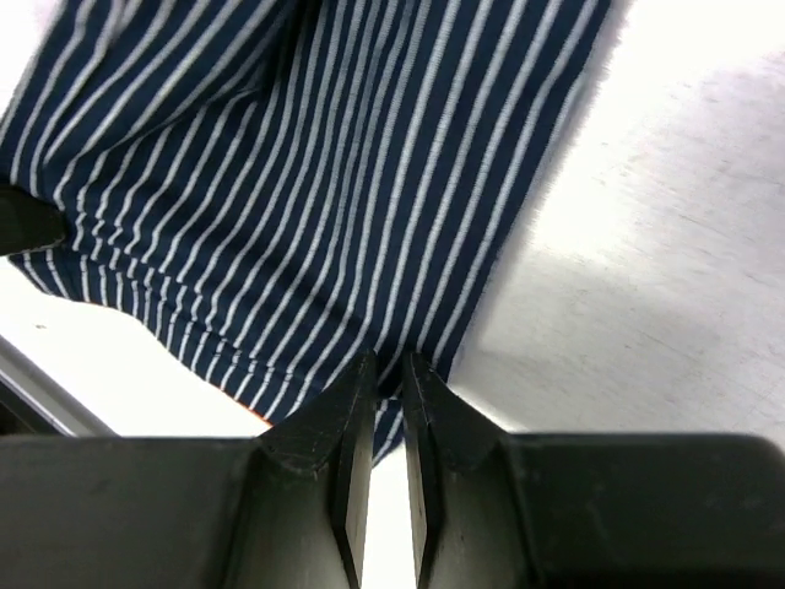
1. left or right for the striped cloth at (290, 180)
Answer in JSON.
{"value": "left"}
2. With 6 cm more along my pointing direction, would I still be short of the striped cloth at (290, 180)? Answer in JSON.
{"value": false}
